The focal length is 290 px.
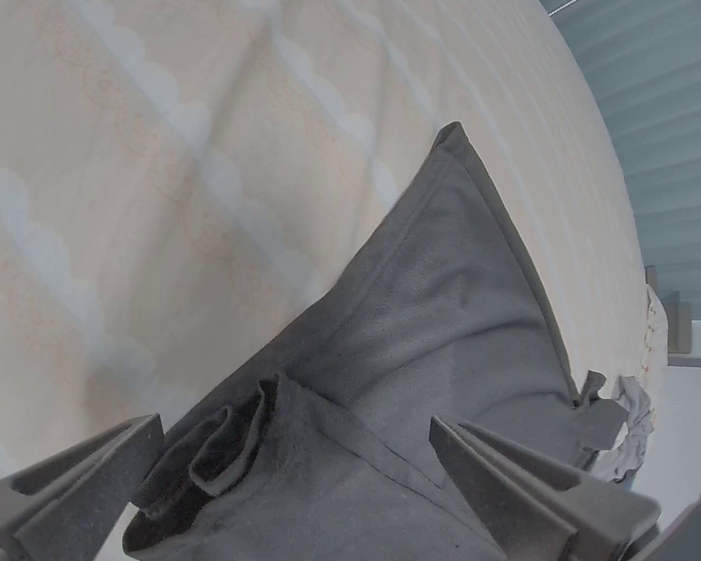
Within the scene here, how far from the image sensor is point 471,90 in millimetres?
229

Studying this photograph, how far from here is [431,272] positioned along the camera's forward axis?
16.9cm

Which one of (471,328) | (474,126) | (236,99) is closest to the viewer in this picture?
(236,99)

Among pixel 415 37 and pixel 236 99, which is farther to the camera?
pixel 415 37

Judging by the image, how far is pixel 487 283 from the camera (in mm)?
198

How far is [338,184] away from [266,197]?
0.040 metres

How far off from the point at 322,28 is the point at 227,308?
173 millimetres

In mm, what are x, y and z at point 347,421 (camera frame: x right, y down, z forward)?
(1, 69, 137)

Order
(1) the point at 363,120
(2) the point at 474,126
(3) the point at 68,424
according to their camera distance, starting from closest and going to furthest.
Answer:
1. (3) the point at 68,424
2. (1) the point at 363,120
3. (2) the point at 474,126

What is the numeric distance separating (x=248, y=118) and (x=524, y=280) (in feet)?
0.770

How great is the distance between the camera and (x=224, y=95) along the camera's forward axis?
0.110 meters

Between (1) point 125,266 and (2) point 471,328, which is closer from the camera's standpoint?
(1) point 125,266

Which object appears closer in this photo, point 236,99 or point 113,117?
point 113,117

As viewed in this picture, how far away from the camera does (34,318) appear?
0.218 feet

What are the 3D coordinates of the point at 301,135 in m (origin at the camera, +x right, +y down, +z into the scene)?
(-0.022, -0.071, 0.133)

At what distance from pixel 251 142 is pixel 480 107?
218 mm

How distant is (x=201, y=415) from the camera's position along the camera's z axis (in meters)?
0.102

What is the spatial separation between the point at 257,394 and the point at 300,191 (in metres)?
0.093

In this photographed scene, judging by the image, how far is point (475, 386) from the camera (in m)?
0.190

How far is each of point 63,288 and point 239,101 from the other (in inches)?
4.33

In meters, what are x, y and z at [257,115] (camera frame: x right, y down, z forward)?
(-0.041, -0.078, 0.121)

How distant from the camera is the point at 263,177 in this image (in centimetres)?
12.1

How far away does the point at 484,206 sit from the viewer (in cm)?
20.3
